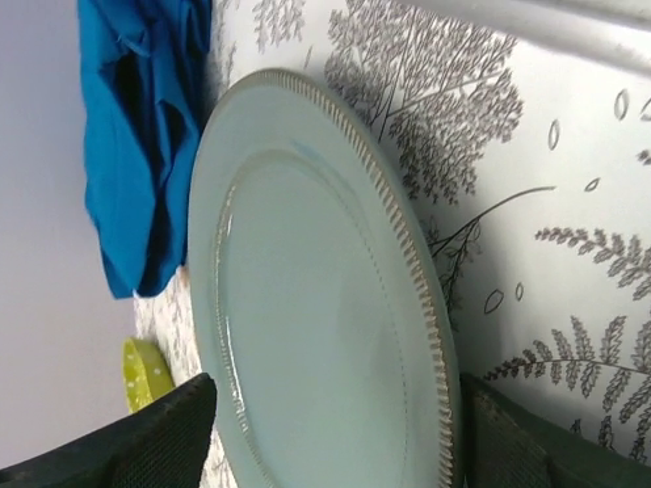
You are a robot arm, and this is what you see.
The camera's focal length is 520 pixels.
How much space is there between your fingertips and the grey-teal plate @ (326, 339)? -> 2.6 in from the fingertips.
